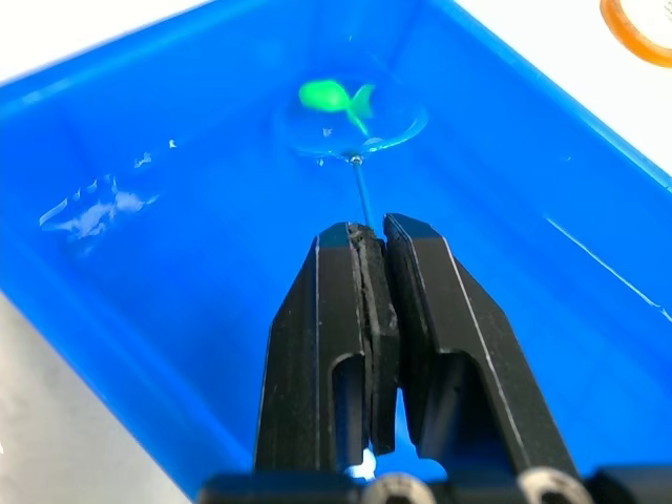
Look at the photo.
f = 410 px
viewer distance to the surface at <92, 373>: 0.086 meters
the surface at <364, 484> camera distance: 0.054 meters
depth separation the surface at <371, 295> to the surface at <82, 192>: 0.087 meters
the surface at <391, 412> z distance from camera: 0.066 meters
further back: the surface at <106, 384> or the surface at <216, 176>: the surface at <216, 176>
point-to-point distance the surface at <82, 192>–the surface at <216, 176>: 0.051 meters
